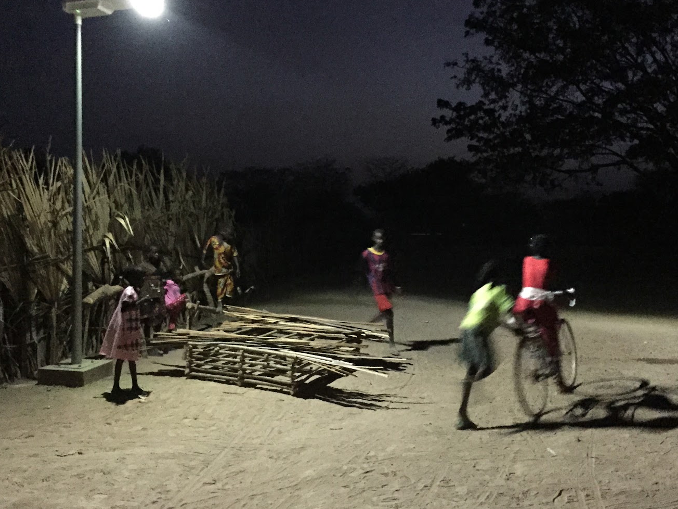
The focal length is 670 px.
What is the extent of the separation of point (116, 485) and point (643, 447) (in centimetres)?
434

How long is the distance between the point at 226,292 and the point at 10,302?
15.6 ft

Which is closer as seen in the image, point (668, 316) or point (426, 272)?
point (668, 316)

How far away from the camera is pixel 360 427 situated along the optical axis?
6.53m

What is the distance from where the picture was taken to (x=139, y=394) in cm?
758

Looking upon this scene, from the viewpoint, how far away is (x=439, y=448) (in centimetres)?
580

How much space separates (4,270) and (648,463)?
7168 mm

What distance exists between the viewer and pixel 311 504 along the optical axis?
186 inches

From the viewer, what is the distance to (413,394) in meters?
7.75

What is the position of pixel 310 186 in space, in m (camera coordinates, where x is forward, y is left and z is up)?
(40.11, 1.73, 4.12)

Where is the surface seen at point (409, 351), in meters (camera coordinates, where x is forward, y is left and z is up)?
(10.22, -1.09, -1.48)

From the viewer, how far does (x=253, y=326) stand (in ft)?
30.5

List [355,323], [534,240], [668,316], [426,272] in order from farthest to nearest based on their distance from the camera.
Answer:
[426,272]
[668,316]
[355,323]
[534,240]

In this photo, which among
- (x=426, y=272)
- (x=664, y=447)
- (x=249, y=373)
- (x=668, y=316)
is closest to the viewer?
(x=664, y=447)

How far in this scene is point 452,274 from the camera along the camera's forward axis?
24.9 metres

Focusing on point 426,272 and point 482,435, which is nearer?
point 482,435

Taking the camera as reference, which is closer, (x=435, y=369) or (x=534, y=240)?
(x=534, y=240)

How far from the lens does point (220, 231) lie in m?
13.0

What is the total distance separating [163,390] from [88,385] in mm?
927

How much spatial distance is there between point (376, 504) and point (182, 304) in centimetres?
644

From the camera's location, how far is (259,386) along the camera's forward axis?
7931 millimetres

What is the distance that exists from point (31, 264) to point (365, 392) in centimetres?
433

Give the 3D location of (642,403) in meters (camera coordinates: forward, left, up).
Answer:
(7.06, -3.24, -1.58)
